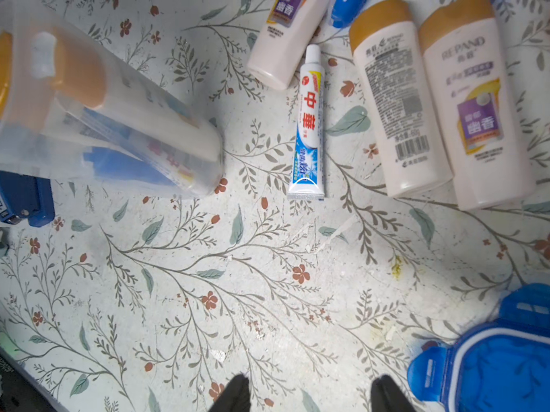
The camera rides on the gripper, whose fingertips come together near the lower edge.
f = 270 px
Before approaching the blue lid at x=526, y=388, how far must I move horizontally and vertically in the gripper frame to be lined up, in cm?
It's 13.0cm to the right and 6.5cm down in the gripper's frame.
